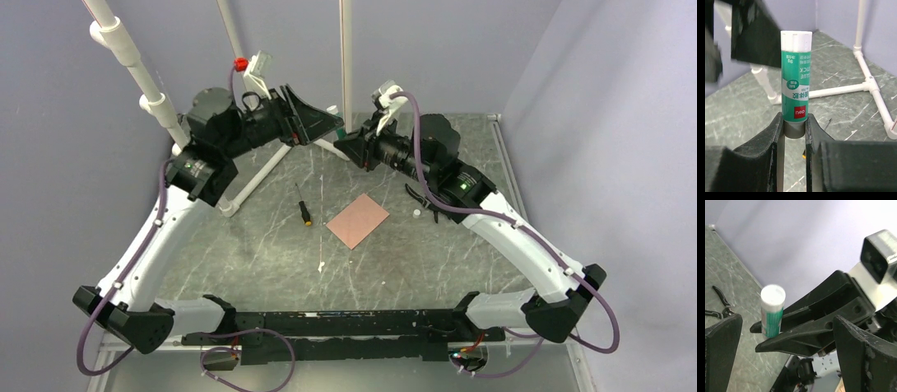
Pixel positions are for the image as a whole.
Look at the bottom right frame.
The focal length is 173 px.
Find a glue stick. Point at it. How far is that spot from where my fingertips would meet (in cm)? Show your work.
Where the fingertips would meet: pixel (787, 317), depth ~ 14.9 cm
Glue stick: pixel (772, 312), depth ~ 14.0 cm
Ahead = object depth - fingertip depth = 14.0 - 14.9 = -0.9 cm
Right of the fingertips ~ -1.1 cm
Down from the fingertips ~ -0.5 cm
Total distance = sqrt(ahead**2 + right**2 + down**2) = sqrt((-0.9)**2 + (-1.1)**2 + (-0.5)**2) = 1.5 cm
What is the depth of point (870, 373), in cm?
7.7
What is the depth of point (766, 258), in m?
0.841
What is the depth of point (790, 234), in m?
0.751
